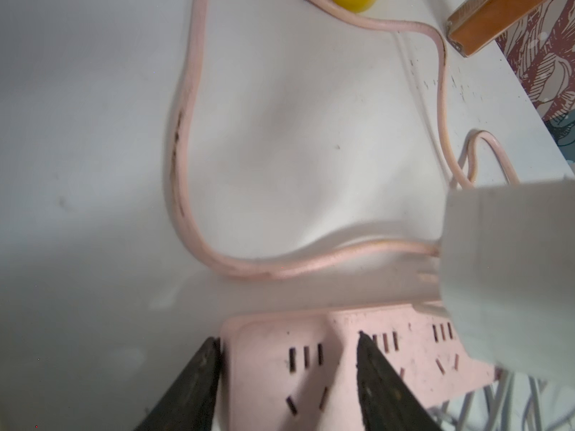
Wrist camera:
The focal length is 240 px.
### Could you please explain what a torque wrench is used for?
A torque wrench is used to tighten a nut or bolt to a chosen amount of torque.

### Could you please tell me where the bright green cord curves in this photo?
The cord is actually pale pink rather than bright green, and it curves across the white surface.

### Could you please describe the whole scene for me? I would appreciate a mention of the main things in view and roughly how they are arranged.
A pink power strip lies on a white surface, with dark gripper fingertips at the bottom of the view and a pale pink cord curving across the surface. A blurry white block-like object is at the right, with white wire bars below it. Part of a yellow object, an orange object and some patterned fabric show near the top and upper right.

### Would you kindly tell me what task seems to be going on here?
The gripper seems to be reaching for or handling a pink power strip.

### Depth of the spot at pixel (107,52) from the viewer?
It's roughly 11.0 cm from the lens.

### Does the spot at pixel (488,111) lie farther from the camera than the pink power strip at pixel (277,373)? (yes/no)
Yes

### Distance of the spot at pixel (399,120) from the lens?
Close to 20.3 cm.

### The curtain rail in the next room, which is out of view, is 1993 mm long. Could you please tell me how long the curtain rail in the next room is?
The curtain rail in the next room is 1993 mm long.

